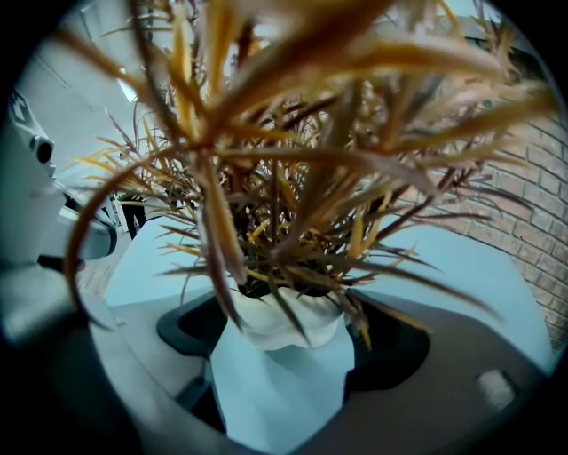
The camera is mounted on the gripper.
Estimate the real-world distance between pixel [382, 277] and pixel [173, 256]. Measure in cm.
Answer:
Somewhere around 37.9 centimeters.
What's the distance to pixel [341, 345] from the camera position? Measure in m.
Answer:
Around 0.111 meters.
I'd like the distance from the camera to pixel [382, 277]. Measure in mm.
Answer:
Maybe 165 millimeters.
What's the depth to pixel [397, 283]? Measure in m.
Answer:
Somewhere near 0.148 meters.
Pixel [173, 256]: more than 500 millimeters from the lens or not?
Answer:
no
